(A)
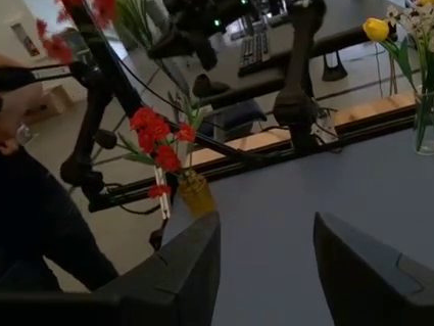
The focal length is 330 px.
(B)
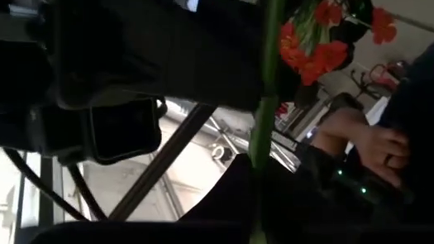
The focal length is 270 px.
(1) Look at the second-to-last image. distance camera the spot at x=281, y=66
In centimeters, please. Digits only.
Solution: 120.6
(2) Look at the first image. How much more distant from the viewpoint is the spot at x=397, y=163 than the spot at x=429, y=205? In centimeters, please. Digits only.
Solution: 11.7
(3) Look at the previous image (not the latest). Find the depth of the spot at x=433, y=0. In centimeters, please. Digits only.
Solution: 53.0
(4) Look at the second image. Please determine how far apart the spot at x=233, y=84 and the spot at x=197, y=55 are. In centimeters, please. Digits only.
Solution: 1.7
